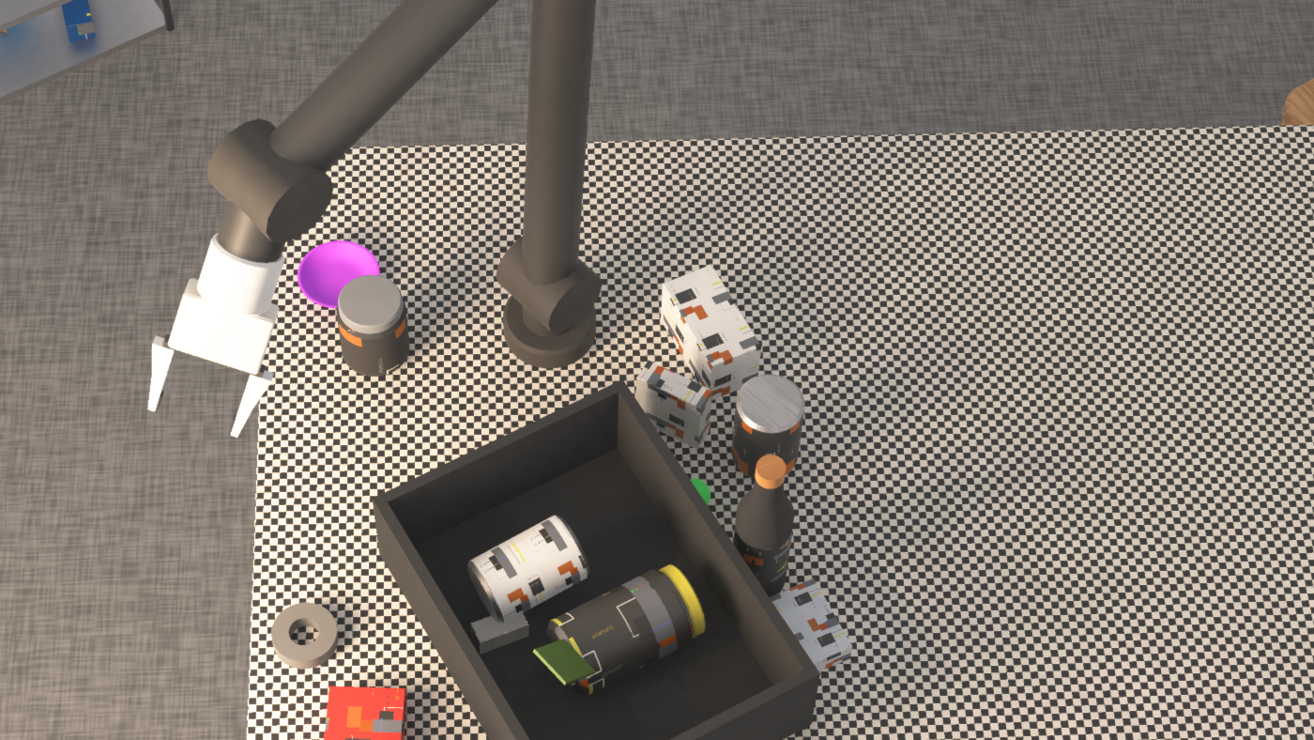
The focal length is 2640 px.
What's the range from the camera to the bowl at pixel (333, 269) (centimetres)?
Approximately 304cm.
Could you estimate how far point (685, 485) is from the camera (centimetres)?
Approximately 276cm.
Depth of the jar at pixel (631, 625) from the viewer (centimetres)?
Approximately 271cm.
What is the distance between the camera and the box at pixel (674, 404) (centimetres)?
Approximately 288cm.
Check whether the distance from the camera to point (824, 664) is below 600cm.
Yes.
